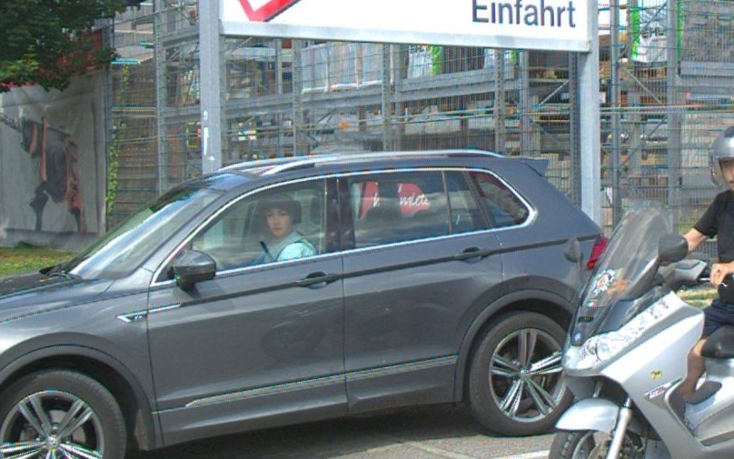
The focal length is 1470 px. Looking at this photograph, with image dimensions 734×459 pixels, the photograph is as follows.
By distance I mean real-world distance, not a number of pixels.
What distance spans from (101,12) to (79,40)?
63 cm

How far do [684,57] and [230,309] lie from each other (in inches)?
405

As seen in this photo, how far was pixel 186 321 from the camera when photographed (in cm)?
775

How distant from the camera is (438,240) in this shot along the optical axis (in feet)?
27.2

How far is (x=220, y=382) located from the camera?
780cm

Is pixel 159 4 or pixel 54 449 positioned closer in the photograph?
pixel 54 449

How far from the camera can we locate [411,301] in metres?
8.19

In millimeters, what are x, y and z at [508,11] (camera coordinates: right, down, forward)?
(1351, -1978, 13922)

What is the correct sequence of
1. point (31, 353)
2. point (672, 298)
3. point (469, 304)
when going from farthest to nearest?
point (469, 304), point (31, 353), point (672, 298)

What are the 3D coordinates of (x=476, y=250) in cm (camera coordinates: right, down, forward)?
(63, 11, 844)

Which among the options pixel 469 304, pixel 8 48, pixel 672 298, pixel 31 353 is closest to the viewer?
pixel 672 298

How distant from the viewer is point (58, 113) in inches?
1173

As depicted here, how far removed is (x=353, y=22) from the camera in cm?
1303

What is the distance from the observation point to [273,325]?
786 cm

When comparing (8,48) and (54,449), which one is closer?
(54,449)

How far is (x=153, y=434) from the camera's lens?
7.92 meters

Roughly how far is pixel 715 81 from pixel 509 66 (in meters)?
2.32

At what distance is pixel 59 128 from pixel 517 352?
2263cm

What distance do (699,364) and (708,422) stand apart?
46 cm

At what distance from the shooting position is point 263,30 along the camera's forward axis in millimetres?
12593

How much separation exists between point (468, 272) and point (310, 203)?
3.20 ft

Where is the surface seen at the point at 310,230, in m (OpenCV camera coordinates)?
(-0.32, 0.00, 8.45)
